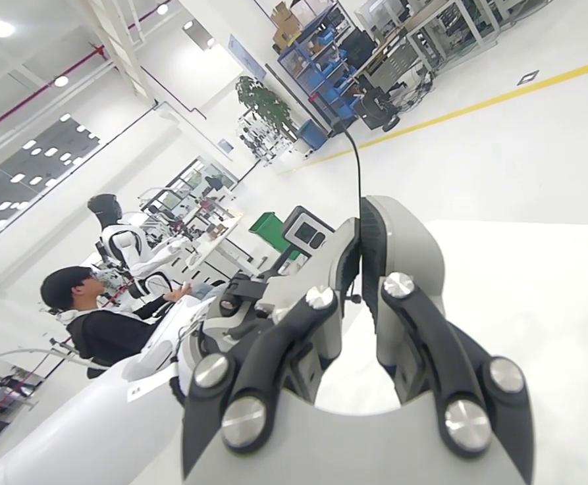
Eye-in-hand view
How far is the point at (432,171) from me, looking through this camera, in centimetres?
The depth is 200.2 centimetres.

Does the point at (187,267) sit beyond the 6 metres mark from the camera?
no

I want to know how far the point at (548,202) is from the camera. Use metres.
The depth is 1.085 metres.

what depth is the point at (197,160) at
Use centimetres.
The point at (197,160) sits about 630.9 centimetres away.

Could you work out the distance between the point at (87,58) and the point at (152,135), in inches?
Roughly 64.7 inches in a straight line.

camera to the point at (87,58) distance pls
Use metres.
6.079 metres or so.

